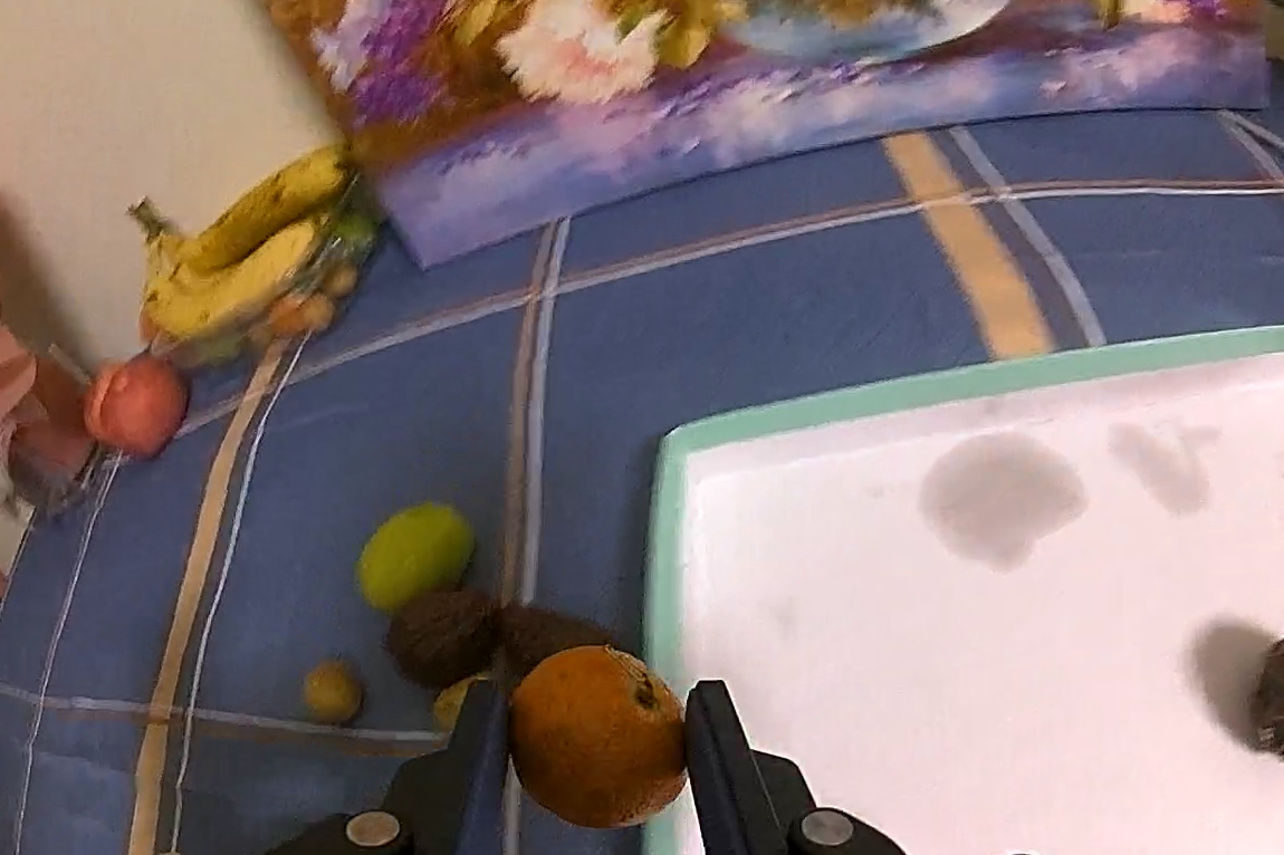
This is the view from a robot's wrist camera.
With a depth crop keeping only points farther than some threshold, which of the orange located at (595, 727) or the green fruit located at (422, 550) could be kept while the other is removed? -> The green fruit
Applying a synthetic depth-of-field filter focused right near the lens, which would lose less detail, the green fruit located at (422, 550) or the orange located at (595, 727)? -> The orange
If a hand at the photo's centre reaches for the green fruit located at (422, 550), does it go left or right? -> Left
